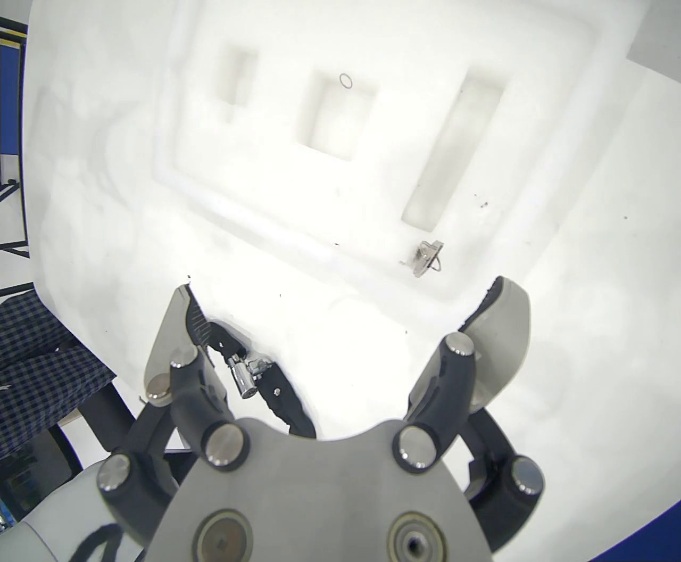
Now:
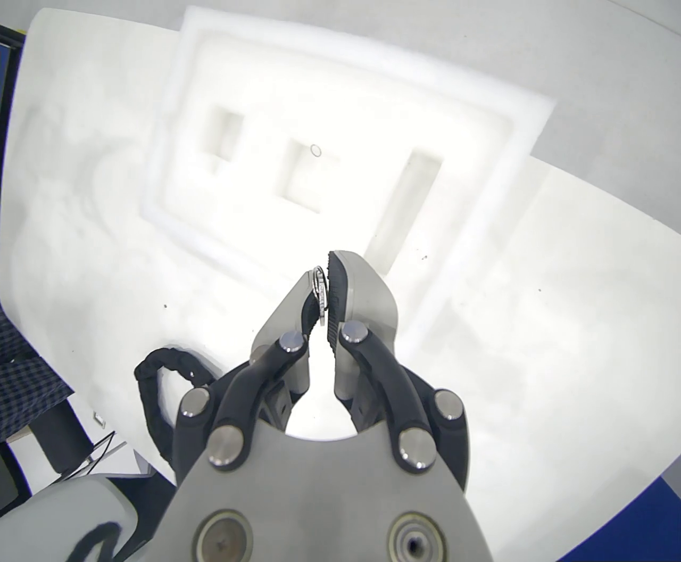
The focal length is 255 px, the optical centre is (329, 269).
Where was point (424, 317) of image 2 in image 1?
[484, 278]
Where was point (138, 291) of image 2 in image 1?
[161, 265]
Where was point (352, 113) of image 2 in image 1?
[390, 28]
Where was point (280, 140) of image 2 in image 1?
[302, 74]
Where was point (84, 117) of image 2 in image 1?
[92, 85]
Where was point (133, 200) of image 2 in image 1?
[147, 169]
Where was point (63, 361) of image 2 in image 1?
[96, 339]
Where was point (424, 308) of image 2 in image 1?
[483, 267]
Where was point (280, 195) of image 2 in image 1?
[304, 141]
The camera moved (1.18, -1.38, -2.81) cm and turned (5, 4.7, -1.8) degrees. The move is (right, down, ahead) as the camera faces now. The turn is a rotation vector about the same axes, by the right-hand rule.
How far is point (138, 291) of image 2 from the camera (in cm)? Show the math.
Match in image 1: (161, 265)
Lens distortion: small
Without the rotation = (161, 265) rotated by (-5, -4.7, 1.8) degrees = (129, 282)
Shift in x = 129 − 138 = -9 px, too small to triangulate
Depth by eye ≈ 33.7 cm
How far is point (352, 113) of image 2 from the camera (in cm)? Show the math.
Match in image 1: (390, 28)
Lens distortion: too large to triangulate
Depth by eye ≈ 18.6 cm
